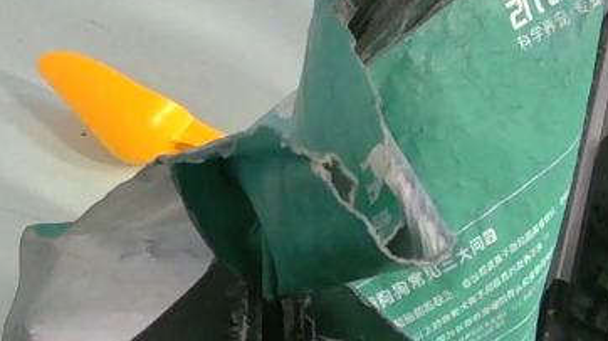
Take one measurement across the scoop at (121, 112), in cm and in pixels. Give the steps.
Physical size ≈ 5.1 cm
Endpoints: (104, 146), (138, 82)
Apparent size = sqrt((138 - 104)^2 + (146 - 82)^2) = 72 px
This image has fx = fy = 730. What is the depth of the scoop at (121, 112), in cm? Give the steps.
Distance = focal length * physical size / apparent size = 730 * 5.1 / 72 = 51.7 cm
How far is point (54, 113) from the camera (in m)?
0.558
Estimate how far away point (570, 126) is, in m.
0.190
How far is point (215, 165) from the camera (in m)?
0.111
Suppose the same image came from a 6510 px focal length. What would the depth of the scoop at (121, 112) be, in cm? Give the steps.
Distance = focal length * physical size / apparent size = 6510 * 5.1 / 72 = 461.1 cm
